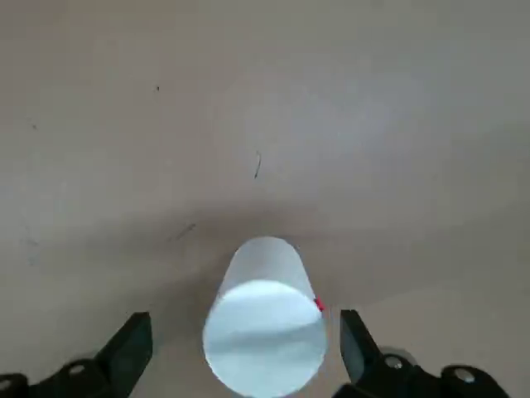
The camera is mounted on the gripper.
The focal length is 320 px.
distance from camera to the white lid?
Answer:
6in, roughly.
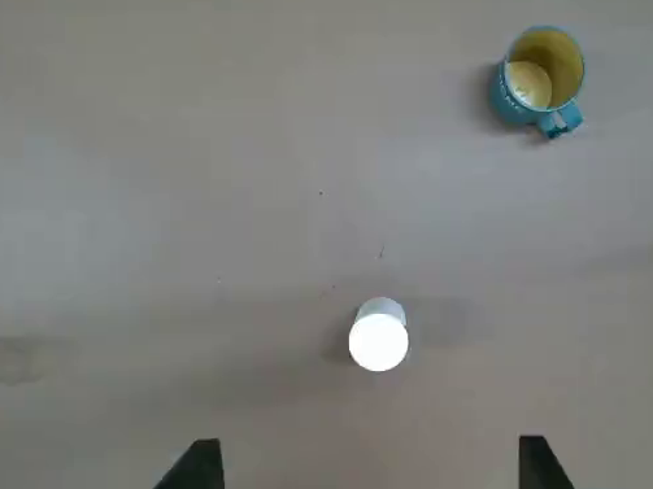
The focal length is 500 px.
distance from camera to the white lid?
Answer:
19in, roughly.
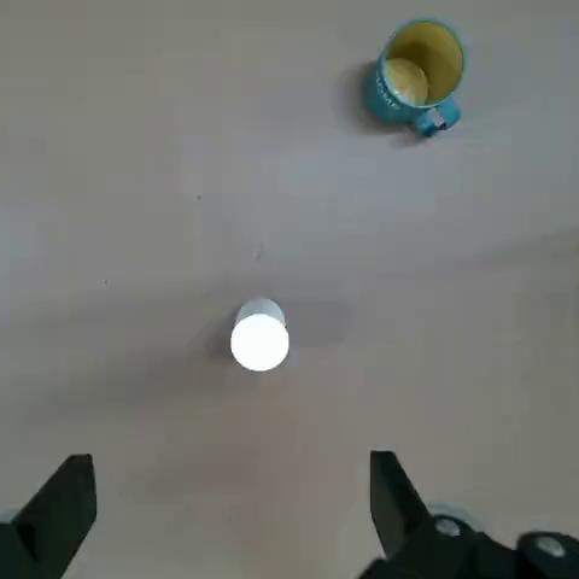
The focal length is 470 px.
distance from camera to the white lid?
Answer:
18in, roughly.
